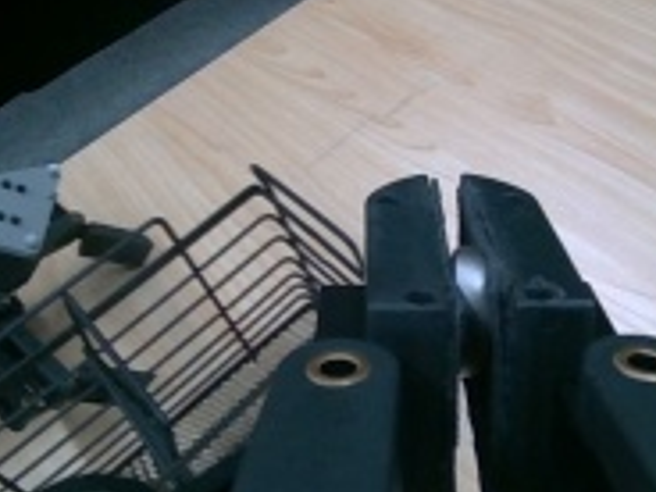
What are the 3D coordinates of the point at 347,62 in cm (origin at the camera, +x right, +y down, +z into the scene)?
(1.5, -13.5, 56.3)

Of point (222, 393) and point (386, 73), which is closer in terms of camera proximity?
point (222, 393)

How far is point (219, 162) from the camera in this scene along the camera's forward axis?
20.95 inches

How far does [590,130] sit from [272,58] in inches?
9.69

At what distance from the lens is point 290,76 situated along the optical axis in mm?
567

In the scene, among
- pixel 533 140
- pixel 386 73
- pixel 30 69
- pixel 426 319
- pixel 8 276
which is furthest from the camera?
pixel 30 69

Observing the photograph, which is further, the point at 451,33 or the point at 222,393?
the point at 451,33

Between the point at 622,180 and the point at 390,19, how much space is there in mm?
230

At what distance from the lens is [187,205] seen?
1.690 feet

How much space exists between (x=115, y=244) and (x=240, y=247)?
0.241 feet

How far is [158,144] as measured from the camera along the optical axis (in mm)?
557

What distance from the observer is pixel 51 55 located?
162.0 cm

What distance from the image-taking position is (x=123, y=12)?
162.5 centimetres

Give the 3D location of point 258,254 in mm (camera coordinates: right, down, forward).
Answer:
(-41, 5, 480)

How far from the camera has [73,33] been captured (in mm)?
1607

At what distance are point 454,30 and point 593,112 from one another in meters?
0.131

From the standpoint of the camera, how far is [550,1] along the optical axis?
0.548 meters

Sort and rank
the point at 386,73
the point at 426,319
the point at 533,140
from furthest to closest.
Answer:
the point at 386,73 → the point at 533,140 → the point at 426,319

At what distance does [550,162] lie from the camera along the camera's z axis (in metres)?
0.461

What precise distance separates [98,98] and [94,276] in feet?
4.306

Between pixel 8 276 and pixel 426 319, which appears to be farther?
pixel 8 276

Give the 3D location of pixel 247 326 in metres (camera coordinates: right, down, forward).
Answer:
(-0.044, 0.044, 0.447)

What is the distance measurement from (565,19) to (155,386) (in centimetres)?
36.6
